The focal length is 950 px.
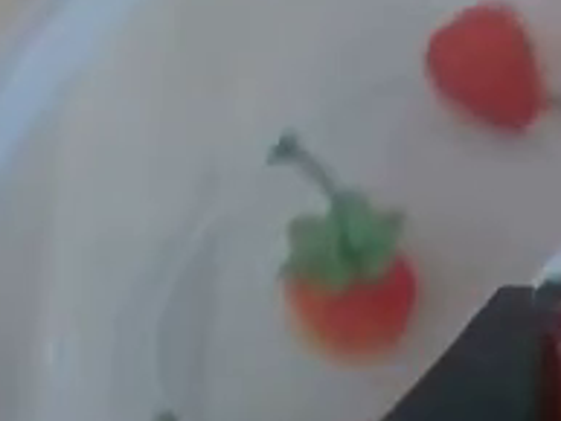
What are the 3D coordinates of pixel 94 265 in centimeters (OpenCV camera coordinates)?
(-4.3, 1.3, 24.9)

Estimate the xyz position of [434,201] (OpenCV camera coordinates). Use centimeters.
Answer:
(3.5, -0.2, 21.2)

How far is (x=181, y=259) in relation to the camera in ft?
0.792

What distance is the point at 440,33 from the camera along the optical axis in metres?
0.198

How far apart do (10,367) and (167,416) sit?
0.045 meters

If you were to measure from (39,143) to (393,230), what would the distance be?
0.325 ft

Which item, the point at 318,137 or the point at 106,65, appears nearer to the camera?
the point at 318,137

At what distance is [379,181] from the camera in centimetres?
21.9

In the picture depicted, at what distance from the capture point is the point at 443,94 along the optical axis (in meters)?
0.201

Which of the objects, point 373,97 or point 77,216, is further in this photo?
point 77,216

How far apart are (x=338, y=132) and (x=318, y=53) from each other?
0.021 metres

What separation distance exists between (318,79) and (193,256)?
0.171 feet

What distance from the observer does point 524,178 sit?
0.677 feet

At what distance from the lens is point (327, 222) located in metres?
0.219

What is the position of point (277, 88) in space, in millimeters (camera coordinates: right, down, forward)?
(0, -29, 235)

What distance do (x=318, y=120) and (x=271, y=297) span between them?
0.140ft

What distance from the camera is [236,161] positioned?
23.8 centimetres

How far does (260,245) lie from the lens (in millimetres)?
233

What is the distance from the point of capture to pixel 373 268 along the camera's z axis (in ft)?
0.675
